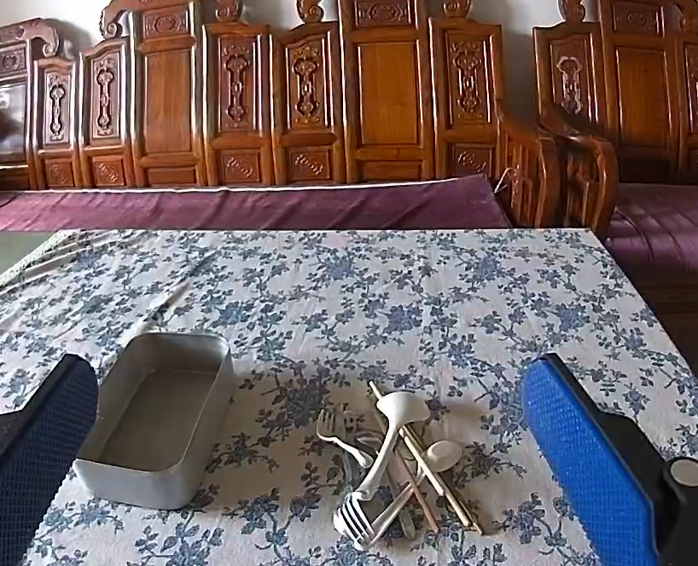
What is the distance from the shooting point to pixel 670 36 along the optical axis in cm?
130.2

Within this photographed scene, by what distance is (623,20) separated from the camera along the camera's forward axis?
131.5 centimetres

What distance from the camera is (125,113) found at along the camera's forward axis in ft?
5.20

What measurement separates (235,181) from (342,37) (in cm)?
55.9

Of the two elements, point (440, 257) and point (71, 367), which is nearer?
point (71, 367)

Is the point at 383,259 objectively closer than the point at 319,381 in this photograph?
No

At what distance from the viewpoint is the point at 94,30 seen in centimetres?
154.8

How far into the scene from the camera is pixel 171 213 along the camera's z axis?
139.6 cm

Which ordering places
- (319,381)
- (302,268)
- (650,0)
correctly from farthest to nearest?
(650,0)
(302,268)
(319,381)

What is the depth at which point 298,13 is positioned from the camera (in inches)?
56.75

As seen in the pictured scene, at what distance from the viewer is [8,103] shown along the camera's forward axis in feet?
5.36

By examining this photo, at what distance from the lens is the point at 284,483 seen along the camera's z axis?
0.46 m

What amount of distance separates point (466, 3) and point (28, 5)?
159.4cm

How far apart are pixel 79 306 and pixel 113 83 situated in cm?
115.5

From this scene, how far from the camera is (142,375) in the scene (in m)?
0.58

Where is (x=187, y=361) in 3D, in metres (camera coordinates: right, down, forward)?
(-0.187, 0.096, 0.593)

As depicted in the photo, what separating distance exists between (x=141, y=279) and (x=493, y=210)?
0.86m

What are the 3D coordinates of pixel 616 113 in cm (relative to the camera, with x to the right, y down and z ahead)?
(83.2, -49.0, 140.4)

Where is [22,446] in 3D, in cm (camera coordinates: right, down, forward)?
(-5.6, 3.1, 7.7)

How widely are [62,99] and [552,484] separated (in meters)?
1.88

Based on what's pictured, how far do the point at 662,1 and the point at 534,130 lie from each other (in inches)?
32.20

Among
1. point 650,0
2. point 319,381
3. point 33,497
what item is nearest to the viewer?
point 33,497
